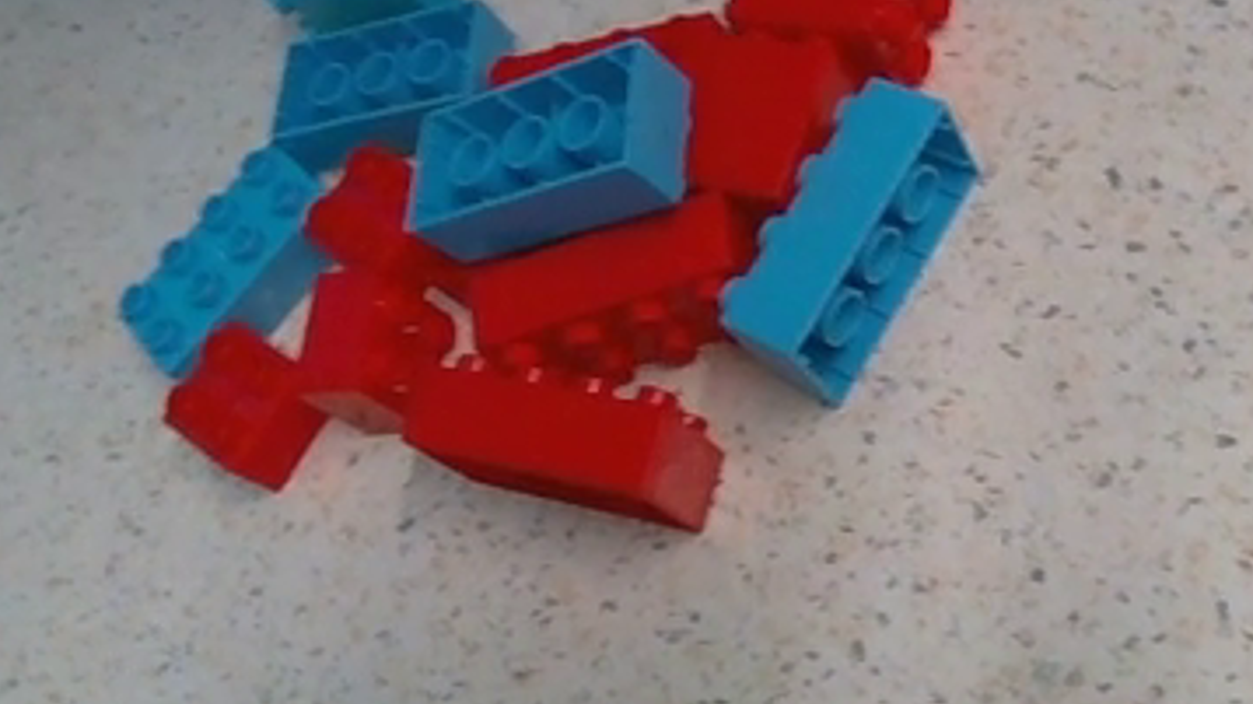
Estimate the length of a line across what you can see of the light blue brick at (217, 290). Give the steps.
Actual size ≈ 6.2 cm
Edge pixels: (155, 358), (317, 183)
Apparent size = √((317 - 155)² + (358 - 183)²) = 238 px
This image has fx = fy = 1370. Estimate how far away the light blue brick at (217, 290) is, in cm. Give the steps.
Distance = focal length · actual size / apparent size = 1370 · 6.2 / 238 = 35.7 cm
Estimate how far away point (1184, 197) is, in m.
0.291
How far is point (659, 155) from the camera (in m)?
0.288
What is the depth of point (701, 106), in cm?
30.7
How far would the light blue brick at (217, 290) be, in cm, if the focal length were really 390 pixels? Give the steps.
Distance = focal length · actual size / apparent size = 390 · 6.2 / 238 = 10.2 cm
